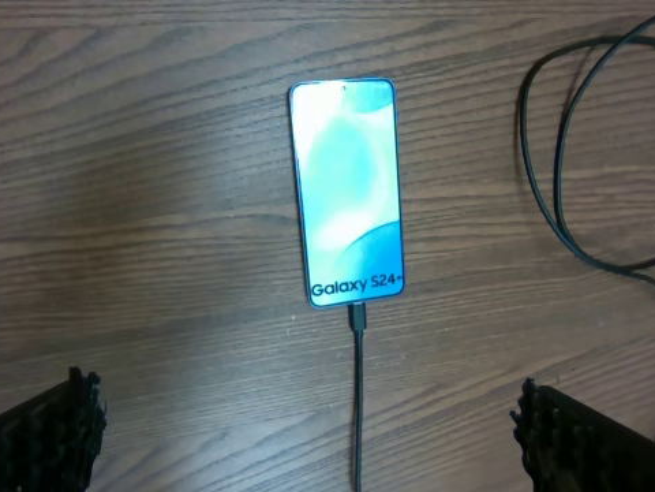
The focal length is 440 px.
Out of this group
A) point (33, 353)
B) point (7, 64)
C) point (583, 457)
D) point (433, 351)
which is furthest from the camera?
point (433, 351)

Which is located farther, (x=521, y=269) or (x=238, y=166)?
(x=521, y=269)

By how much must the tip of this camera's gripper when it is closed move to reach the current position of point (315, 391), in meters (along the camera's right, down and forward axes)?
(-0.005, 0.079, 0.250)

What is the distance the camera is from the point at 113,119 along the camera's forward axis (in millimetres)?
277

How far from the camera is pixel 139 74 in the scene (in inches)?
10.88

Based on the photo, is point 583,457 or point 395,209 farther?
point 395,209

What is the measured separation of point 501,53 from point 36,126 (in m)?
0.328

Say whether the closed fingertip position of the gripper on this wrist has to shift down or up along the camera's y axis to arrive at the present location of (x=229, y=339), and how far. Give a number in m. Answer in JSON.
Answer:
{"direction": "down", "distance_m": 0.034}

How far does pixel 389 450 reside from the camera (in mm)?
372

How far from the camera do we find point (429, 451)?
38.3 cm

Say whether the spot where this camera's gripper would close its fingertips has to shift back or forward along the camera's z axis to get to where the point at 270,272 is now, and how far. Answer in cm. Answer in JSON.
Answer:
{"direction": "forward", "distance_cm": 22.5}

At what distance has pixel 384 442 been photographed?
0.369 meters

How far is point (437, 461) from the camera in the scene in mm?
387

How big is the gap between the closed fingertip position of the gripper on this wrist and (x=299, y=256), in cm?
23.0

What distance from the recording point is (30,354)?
28.5 centimetres

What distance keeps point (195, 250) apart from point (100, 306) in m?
0.073

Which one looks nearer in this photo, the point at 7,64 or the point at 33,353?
the point at 7,64

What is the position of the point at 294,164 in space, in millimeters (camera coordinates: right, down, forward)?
(-24, -57, 310)

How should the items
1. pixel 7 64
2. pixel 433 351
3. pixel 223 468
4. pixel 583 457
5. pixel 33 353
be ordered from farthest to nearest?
1. pixel 433 351
2. pixel 223 468
3. pixel 33 353
4. pixel 7 64
5. pixel 583 457

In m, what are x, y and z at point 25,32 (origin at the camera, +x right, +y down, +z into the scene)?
(-0.181, -0.128, 0.256)

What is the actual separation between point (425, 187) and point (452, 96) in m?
0.071

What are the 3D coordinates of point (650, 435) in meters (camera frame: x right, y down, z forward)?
(0.324, 0.190, 0.451)

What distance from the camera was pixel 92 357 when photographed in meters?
0.296

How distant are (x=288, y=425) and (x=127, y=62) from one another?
0.282m

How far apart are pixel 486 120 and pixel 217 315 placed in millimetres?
250

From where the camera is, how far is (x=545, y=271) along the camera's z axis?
38.3 centimetres

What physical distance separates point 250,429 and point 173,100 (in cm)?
24.4
